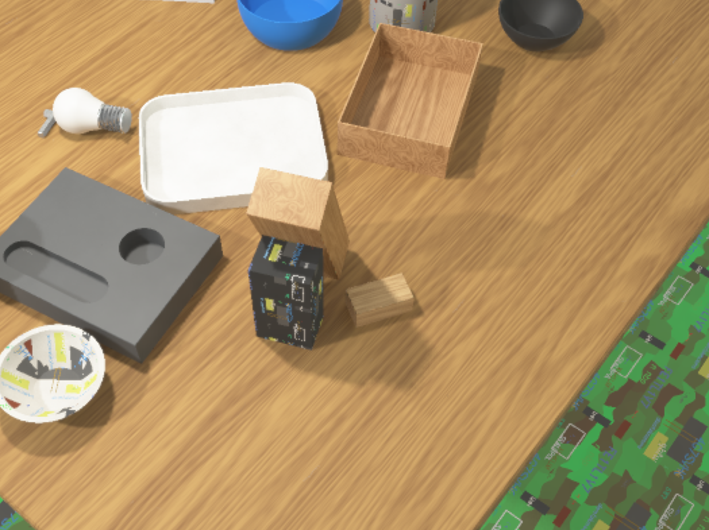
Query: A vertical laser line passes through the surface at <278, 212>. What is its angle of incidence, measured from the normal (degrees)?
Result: 23
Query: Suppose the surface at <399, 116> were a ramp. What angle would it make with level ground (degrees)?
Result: 0
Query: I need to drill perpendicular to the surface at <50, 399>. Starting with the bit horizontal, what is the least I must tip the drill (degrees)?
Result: 90
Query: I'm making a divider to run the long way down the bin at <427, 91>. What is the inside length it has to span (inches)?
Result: 5.9
